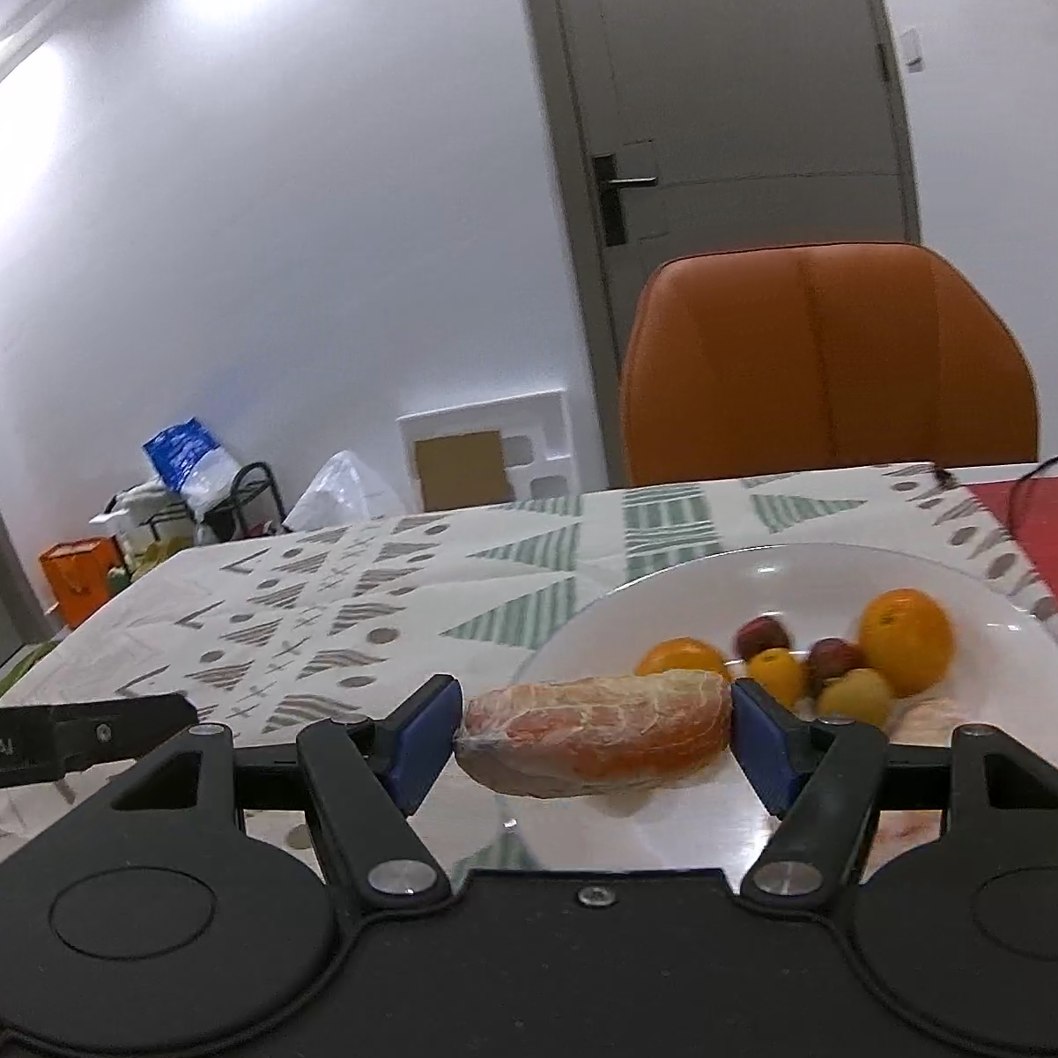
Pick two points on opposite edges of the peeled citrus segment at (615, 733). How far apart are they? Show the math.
Physical span ≈ 5.2 cm
Edge pixels: (455, 748), (731, 723)
Span in the image = √((731 − 455)² + (748 − 723)²) = 277 px
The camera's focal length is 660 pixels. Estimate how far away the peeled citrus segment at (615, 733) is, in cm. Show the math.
Depth = focal length × physical span / span in the image = 660 × 5.2 / 277 = 12.4 cm
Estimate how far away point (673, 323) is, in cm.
65.5
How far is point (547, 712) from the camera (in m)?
0.118
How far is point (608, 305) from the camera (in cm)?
156.7
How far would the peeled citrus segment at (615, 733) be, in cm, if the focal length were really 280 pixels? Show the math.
Depth = focal length × physical span / span in the image = 280 × 5.2 / 277 = 5.3 cm
